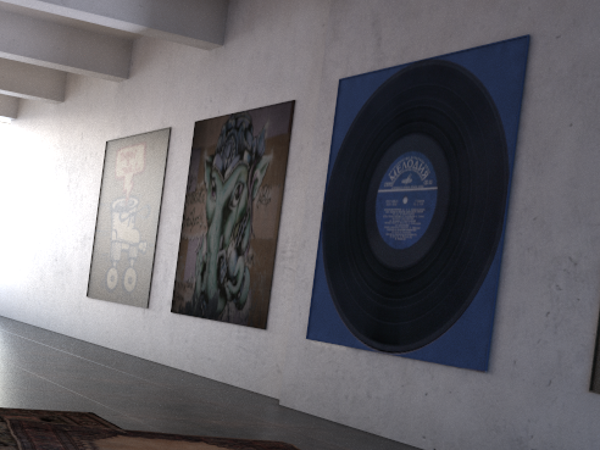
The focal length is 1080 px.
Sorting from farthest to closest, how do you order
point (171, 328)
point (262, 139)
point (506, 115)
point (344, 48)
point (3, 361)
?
point (171, 328) > point (262, 139) > point (3, 361) > point (344, 48) > point (506, 115)

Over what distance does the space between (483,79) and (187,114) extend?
5.59 metres

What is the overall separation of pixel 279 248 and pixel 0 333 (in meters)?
5.29

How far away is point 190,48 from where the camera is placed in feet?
40.6

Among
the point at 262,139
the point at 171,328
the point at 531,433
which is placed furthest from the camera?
the point at 171,328

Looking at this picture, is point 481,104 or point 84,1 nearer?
point 481,104

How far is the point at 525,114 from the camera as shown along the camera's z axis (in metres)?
6.80

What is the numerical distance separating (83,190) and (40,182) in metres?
2.30

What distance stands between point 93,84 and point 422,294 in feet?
30.2

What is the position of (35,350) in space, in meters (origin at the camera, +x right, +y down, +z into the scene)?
(-2.83, 1.34, 11.41)

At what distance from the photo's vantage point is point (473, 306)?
6.92 meters

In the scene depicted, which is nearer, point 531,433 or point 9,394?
point 531,433

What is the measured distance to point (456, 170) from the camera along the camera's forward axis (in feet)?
23.9

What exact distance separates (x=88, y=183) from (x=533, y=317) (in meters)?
9.68

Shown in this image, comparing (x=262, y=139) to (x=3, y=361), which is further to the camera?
(x=262, y=139)

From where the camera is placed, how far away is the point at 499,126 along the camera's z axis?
698 centimetres

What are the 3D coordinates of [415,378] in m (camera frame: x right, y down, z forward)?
(0.79, 1.05, 7.36)

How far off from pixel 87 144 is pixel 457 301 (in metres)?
9.33

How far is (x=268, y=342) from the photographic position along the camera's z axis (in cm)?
974

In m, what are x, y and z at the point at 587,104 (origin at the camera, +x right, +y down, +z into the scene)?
(1.64, -0.69, 6.33)

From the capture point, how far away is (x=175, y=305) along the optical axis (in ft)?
38.5

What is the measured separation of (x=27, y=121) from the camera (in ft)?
60.5

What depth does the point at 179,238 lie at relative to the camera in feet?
38.8
